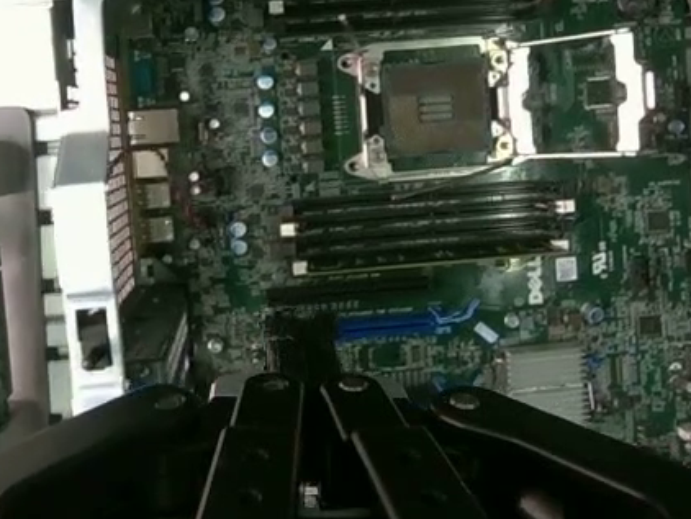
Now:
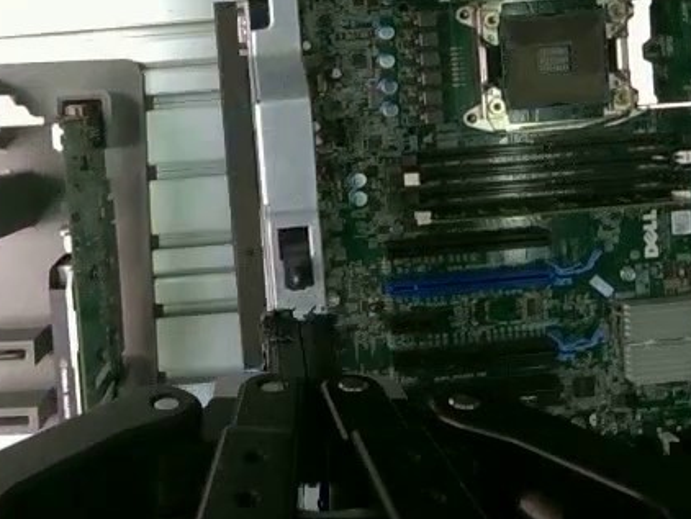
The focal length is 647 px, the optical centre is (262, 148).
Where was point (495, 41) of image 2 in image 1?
[377, 90]
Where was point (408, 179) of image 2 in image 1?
[285, 229]
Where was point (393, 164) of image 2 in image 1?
[275, 213]
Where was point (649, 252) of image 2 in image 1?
[533, 299]
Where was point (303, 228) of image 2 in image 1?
[102, 309]
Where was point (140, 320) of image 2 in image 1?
[30, 363]
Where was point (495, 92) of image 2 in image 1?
[376, 140]
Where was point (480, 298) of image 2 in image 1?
[364, 345]
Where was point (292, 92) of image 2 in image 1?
[94, 174]
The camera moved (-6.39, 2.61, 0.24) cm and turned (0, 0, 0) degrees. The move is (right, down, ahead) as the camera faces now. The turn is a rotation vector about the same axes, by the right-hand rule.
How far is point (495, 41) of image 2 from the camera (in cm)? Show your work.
Match in image 1: (377, 90)
Lens distortion: small
Without the rotation = (377, 90) rotated by (0, 0, 0) degrees = (377, 90)
Shift in x = 377 - 495 = -118 px
Pixels from centre = 377 - 262 = 115 px
Depth = (focal length * move right - pixels from centre * move ahead) / shift = (647 * (-6.39) - 115 * 0.24) / (-118) = (-4134.33 - 27.6) / (-118) = -4161.93 / (-118) = 35.3 cm
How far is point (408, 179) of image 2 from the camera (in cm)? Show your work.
Match in image 1: (285, 229)
Lens distortion: small
Without the rotation = (285, 229) rotated by (0, 0, 0) degrees = (285, 229)
Shift in x = 285 - 408 = -123 px
Pixels from centre = 285 - 262 = 23 px
Depth = (focal length * move right - pixels from centre * move ahead) / shift = (647 * (-6.39) - 23 * 0.24) / (-123) = (-4134.33 - 5.52) / (-123) = -4139.85 / (-123) = 33.7 cm
